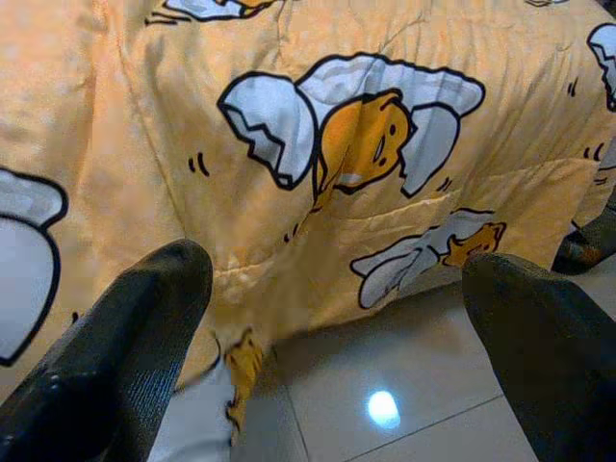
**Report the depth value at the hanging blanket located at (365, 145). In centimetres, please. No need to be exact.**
Approx. 42 cm.

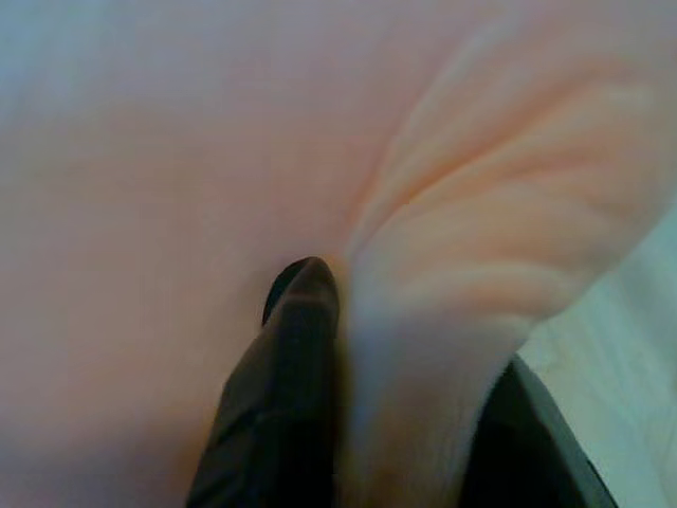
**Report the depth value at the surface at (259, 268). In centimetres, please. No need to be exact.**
Approx. 11 cm.

